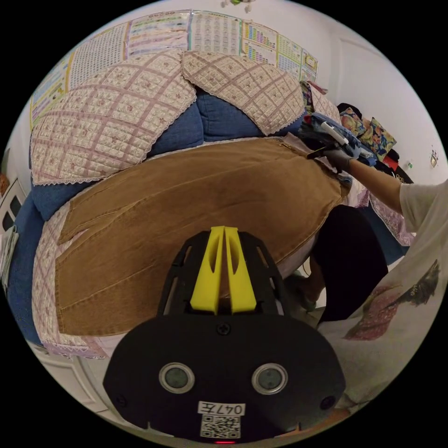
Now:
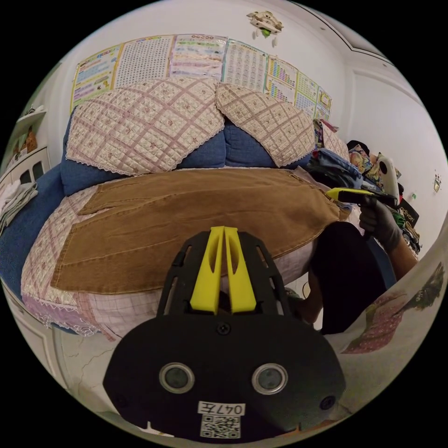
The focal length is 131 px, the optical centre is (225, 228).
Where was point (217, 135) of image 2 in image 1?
[189, 109]
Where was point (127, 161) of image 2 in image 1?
[91, 166]
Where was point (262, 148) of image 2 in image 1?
[245, 115]
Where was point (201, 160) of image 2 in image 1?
[175, 141]
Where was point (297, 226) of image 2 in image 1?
[297, 216]
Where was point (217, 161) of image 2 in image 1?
[193, 138]
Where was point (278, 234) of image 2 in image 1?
[277, 231]
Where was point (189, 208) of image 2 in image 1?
[164, 215]
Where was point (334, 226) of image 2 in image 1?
[337, 211]
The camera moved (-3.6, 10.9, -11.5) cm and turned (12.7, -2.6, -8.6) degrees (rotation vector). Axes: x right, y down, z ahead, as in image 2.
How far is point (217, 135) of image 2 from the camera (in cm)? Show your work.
In image 1: (189, 109)
Lens distortion: too large to triangulate
Depth by eye ~ 101.1 cm
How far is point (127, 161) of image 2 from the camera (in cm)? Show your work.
In image 1: (91, 166)
Lens distortion: too large to triangulate
Depth by eye ~ 75.5 cm
